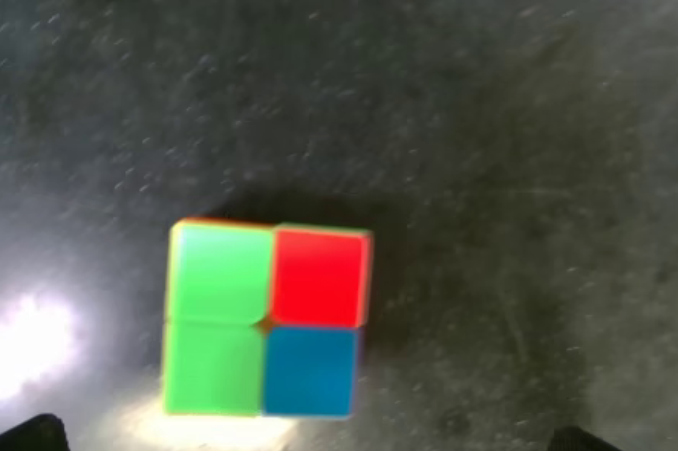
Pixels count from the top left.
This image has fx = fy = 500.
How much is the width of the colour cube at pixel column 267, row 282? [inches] 2.0 inches
